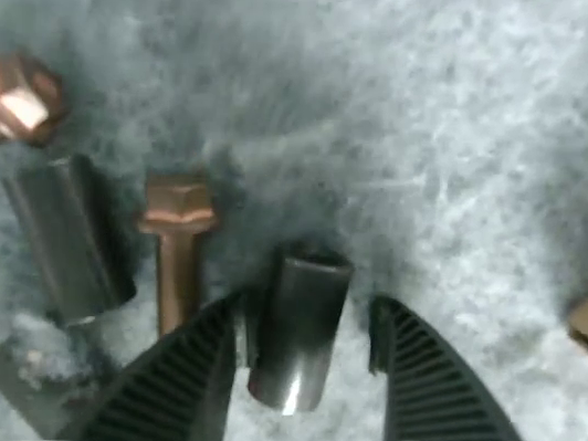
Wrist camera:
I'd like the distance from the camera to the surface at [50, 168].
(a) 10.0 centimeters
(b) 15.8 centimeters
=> a
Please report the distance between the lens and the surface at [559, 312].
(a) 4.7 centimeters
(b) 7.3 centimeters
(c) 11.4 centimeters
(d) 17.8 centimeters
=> c
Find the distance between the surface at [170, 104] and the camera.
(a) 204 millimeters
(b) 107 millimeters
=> b
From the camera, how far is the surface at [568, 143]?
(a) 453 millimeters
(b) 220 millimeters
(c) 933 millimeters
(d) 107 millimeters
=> d
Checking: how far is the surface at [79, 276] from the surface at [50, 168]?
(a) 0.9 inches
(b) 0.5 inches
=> a
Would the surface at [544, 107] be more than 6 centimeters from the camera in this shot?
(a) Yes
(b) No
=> a
